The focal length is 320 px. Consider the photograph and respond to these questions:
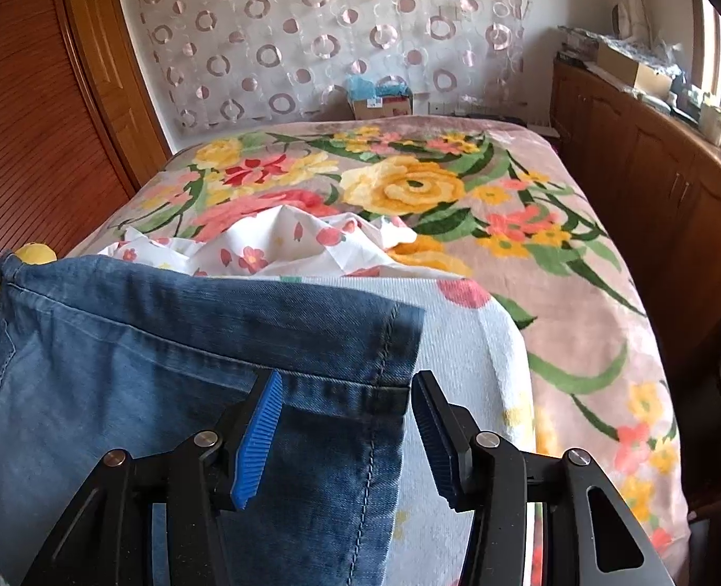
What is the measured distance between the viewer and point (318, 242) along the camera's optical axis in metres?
0.524

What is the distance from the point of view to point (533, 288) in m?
0.528

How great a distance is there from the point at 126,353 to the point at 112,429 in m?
0.045

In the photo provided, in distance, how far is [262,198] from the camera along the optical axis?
83.0 cm

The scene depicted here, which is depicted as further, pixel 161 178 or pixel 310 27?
pixel 310 27

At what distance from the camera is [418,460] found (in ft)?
0.452

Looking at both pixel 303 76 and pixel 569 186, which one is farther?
pixel 303 76

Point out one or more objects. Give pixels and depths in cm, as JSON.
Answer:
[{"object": "jeans", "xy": [139, 358], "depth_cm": 15.2}, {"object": "flowered bed", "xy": [584, 305], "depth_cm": 48.9}]

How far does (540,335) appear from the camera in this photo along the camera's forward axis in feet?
1.521

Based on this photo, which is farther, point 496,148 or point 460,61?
point 460,61

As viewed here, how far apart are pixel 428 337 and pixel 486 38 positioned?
1.839m

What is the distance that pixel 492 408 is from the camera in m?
0.150

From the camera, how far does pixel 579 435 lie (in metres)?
0.348

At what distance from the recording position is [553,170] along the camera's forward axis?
0.825m

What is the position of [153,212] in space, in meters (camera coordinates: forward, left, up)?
(0.822, 0.613, 0.246)

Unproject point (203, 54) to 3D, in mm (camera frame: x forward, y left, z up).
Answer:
(1415, 907, 1436)

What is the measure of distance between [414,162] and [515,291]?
51.5 centimetres

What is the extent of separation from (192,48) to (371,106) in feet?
3.869
